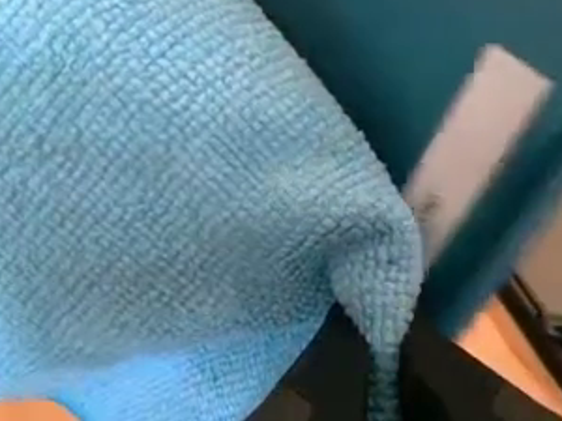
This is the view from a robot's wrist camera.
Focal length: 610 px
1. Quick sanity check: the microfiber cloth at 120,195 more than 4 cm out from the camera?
yes
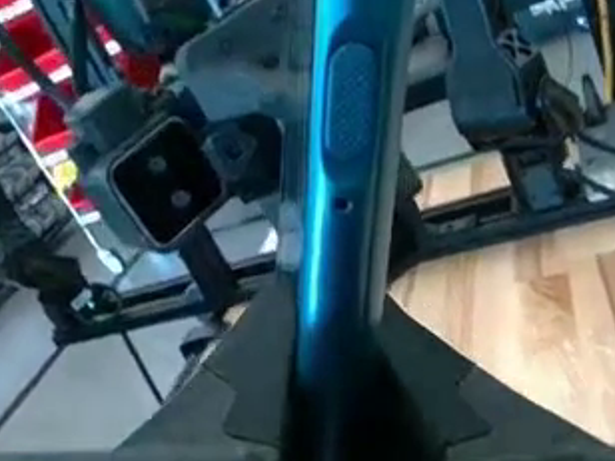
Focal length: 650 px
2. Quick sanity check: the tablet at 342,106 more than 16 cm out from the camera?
no
